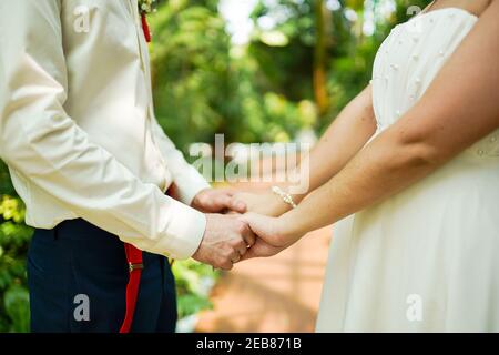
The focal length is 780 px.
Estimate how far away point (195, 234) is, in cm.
164.5
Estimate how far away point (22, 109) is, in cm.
146.5
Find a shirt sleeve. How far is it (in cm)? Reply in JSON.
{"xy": [179, 168], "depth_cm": 193.7}
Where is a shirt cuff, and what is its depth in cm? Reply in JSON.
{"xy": [182, 232], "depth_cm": 162.3}
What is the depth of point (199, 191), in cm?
190.9
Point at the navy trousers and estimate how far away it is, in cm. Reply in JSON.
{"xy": [93, 283], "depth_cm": 162.5}
